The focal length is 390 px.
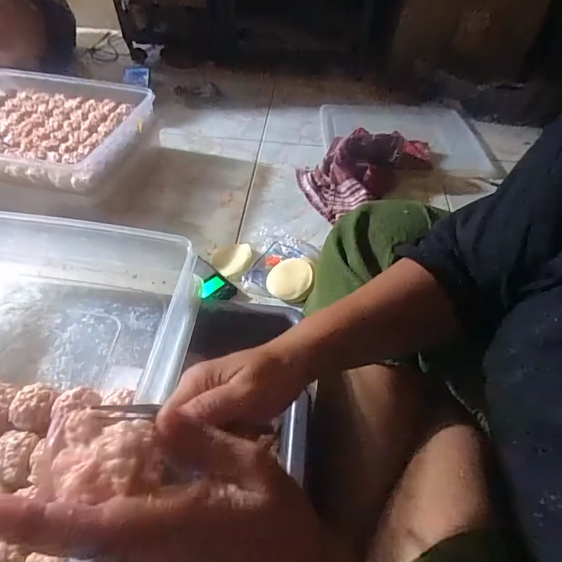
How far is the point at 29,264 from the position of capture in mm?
463

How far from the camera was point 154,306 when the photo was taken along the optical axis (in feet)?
1.397

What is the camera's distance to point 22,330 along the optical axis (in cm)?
40.2

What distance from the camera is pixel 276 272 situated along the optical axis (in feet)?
2.042

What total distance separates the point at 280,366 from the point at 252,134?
0.770 metres

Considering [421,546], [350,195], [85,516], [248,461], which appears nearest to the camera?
[85,516]

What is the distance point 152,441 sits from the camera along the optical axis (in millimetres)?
175

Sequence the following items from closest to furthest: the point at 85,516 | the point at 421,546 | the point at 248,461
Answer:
the point at 85,516
the point at 248,461
the point at 421,546

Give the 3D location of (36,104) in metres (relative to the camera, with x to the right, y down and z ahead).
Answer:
(-0.503, -0.364, 0.796)

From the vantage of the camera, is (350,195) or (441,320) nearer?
(441,320)

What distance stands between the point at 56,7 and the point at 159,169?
0.803 meters

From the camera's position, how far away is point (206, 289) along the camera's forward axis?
0.600m

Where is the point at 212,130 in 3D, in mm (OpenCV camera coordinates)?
(-160, -353, 906)

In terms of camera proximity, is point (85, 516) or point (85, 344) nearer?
point (85, 516)

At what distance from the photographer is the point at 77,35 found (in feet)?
4.071

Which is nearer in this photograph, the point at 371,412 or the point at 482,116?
the point at 371,412

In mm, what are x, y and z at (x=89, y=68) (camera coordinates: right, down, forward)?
(-659, -733, 1331)

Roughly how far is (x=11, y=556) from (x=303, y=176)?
2.294ft

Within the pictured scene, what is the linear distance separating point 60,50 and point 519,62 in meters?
1.402

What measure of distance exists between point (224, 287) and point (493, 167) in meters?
0.674

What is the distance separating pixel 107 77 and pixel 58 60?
0.157 metres

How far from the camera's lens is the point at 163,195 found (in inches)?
30.32

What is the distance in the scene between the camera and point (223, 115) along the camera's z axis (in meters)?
0.913
